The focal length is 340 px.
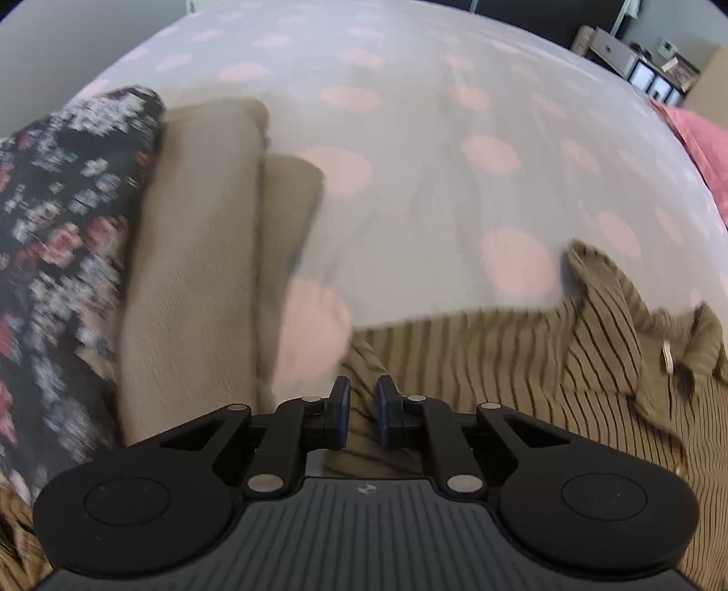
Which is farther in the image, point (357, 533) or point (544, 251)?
point (544, 251)

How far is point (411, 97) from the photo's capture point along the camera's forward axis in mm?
370

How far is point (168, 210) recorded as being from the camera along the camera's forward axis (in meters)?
0.16

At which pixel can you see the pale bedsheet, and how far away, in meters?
[409, 136], 0.322 meters

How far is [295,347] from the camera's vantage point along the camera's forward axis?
0.659 feet

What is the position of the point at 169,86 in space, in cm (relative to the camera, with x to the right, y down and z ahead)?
(-28.4, -31.0, 34.7)

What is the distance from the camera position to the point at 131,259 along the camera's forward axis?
142 mm

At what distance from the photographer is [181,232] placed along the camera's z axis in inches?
6.10

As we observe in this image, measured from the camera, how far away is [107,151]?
143mm

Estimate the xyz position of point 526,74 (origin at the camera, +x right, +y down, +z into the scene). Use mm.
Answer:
(321, -465, 514)

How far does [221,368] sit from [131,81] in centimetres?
56.0

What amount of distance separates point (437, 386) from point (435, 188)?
18.0 cm

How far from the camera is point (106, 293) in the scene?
118mm

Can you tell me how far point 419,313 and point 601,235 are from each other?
9.80 inches

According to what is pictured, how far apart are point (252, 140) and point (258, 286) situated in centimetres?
10.6

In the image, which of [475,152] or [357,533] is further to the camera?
[475,152]

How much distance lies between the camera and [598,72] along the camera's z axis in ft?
2.44

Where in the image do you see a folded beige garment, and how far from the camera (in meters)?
(191,272), 0.146 meters

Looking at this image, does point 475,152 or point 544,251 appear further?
point 475,152
